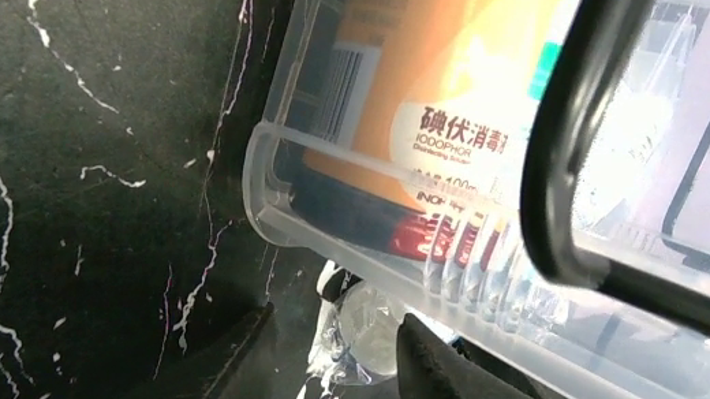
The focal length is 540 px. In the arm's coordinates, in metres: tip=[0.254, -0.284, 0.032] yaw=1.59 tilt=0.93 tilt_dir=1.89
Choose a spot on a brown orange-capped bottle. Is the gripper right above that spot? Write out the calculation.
Brown orange-capped bottle: pixel (451, 6)
Spot straight below the gripper: (289, 300)
Error right in the image ≈ 0.007 m
Error up in the image ≈ 0.084 m
Image right, in the arm's axes = (cos(yaw), sin(yaw)) = (cos(1.59), sin(1.59)) = (-0.019, 1.000)
Image up, in the arm's axes = (-sin(yaw), cos(yaw)) = (-1.000, -0.019)
Move = error right × image right + error up × image up = 0.007 × (-0.019, 1.000) + 0.084 × (-1.000, -0.019) = (-0.084, 0.005) m
Goal = tip + move = (0.254, -0.284) + (-0.084, 0.005) = (0.170, -0.279) m
Distance to move = √((-0.084)² + 0.005²) = 0.084 m
Lined up (within 0.02 m)? 0.084 ≥ 0.02, so no
